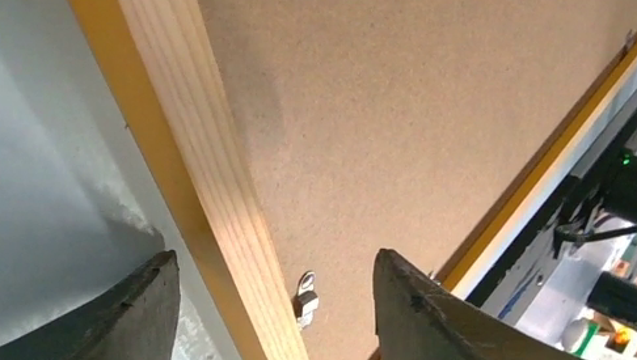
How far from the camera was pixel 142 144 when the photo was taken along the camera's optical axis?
0.125 m

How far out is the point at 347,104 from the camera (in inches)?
6.93

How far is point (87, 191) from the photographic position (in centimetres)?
12.1

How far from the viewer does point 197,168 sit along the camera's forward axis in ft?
0.391

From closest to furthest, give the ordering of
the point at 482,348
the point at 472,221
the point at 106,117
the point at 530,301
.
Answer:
the point at 482,348 → the point at 106,117 → the point at 472,221 → the point at 530,301

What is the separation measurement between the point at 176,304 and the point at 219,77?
0.202 feet

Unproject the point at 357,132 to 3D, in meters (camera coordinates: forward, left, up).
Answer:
(0.187, -0.012, 0.015)

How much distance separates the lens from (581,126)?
395 millimetres

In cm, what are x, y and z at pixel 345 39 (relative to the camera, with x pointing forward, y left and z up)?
(16.3, -0.7, 4.0)

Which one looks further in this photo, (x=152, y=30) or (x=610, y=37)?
(x=610, y=37)

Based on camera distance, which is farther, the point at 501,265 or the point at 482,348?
the point at 501,265

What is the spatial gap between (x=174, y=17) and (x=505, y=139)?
24.3 centimetres

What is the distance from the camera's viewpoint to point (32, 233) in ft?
0.374

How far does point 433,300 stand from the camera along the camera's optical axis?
0.106 m

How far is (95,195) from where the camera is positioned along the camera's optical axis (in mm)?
123

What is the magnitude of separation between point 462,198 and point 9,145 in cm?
23.0

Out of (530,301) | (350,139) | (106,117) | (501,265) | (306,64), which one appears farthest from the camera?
(530,301)

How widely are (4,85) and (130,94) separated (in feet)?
0.076

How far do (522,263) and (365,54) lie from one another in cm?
35.4

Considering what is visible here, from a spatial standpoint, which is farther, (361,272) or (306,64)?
(361,272)

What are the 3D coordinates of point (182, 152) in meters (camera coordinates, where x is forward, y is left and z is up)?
(0.115, 0.028, 0.006)

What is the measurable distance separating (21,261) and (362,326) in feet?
0.535

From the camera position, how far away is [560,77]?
34.0cm
